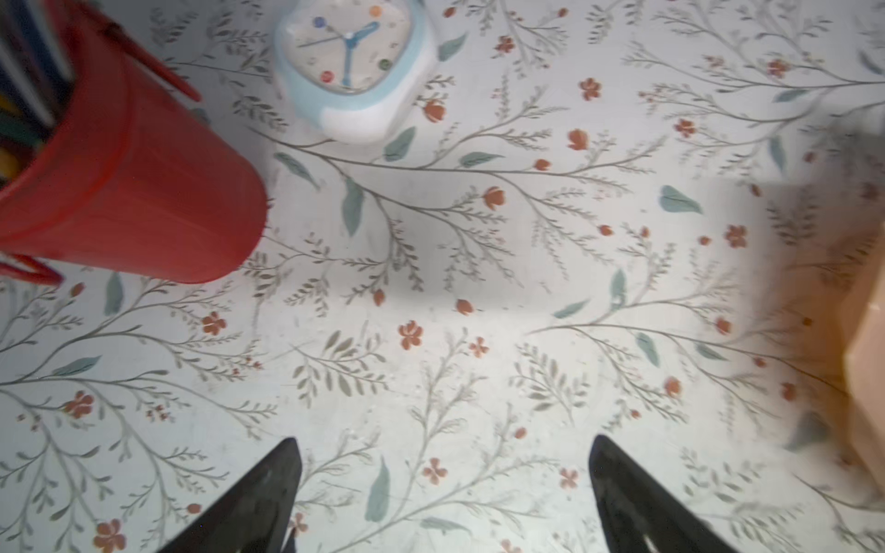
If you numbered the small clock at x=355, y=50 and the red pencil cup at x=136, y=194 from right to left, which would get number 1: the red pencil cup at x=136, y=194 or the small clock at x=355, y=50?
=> The small clock
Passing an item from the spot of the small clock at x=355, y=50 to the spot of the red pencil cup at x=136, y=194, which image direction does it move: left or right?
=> Left
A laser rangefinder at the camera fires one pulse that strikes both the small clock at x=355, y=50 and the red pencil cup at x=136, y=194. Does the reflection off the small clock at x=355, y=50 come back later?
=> Yes
